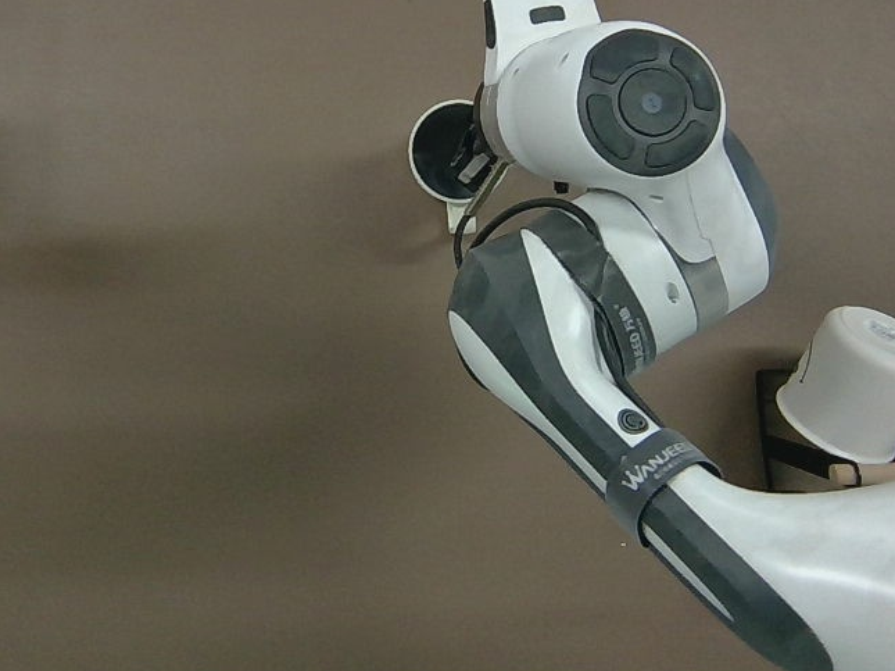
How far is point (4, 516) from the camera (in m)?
0.818
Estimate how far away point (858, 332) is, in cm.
70.2
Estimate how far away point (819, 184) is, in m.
0.852
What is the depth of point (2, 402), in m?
0.836
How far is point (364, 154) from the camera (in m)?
0.868
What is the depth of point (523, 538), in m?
0.825
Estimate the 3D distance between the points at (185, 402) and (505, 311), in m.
0.455
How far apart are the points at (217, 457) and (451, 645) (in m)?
0.258
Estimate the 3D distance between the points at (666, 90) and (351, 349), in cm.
47.3
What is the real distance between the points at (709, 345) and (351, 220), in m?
0.337
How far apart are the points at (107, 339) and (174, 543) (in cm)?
18.6
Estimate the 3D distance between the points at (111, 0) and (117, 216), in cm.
20.1
